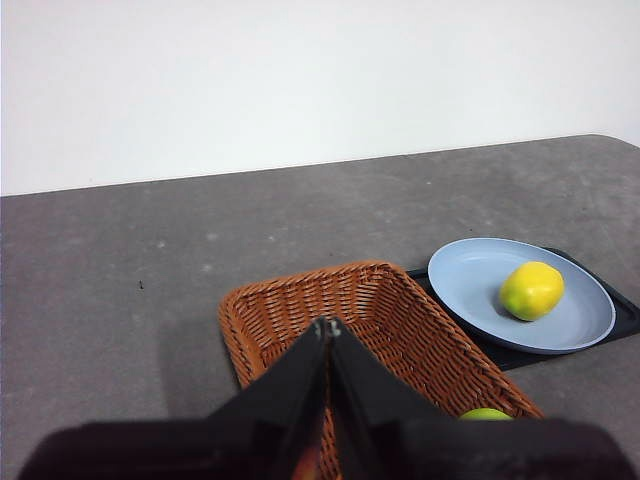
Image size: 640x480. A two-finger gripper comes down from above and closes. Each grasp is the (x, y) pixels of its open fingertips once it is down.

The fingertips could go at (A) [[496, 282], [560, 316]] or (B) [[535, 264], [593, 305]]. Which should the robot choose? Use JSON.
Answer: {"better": "A", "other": "misses"}

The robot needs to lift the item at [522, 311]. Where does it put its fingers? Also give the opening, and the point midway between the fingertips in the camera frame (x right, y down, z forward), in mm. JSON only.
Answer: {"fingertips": [[492, 282], [569, 310]], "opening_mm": 80, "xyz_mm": [220, 61, 496]}

